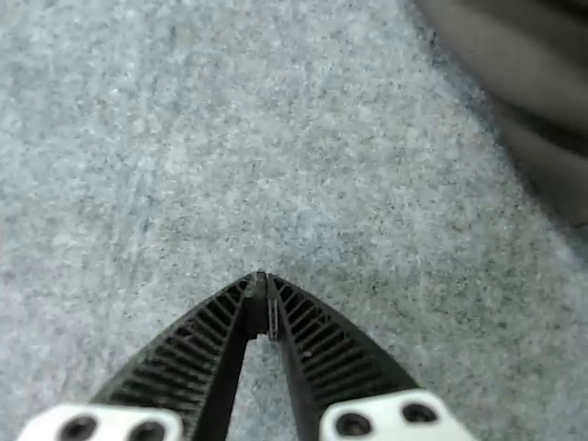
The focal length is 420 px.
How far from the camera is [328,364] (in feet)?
0.282

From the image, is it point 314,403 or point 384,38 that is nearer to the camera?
point 314,403

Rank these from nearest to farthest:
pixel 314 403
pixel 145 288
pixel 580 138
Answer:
pixel 314 403
pixel 580 138
pixel 145 288

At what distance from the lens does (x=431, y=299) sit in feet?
0.432

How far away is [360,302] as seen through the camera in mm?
134

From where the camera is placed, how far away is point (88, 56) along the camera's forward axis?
15.2cm

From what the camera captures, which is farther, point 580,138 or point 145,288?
point 145,288

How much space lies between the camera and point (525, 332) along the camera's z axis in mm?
128

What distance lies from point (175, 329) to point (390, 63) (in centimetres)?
10.6

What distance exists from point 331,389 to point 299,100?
0.311 ft

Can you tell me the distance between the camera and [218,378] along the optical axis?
87 mm

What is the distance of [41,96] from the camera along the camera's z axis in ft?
0.502

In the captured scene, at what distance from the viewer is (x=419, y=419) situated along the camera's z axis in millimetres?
74

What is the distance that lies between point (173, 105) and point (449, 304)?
0.114 m

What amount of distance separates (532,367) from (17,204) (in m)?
0.180

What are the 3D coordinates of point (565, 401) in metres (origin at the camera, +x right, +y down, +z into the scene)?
(0.085, 0.056, 0.125)

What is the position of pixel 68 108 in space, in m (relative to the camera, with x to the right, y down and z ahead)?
(-0.078, -0.038, 0.151)

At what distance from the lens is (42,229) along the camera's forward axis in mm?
149

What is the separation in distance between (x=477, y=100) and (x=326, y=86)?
0.160ft

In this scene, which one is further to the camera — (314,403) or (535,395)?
(535,395)

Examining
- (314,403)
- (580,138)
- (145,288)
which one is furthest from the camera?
(145,288)

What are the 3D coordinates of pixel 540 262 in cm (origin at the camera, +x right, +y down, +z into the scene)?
(7.9, 1.5, 12.9)

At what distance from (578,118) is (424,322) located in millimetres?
74
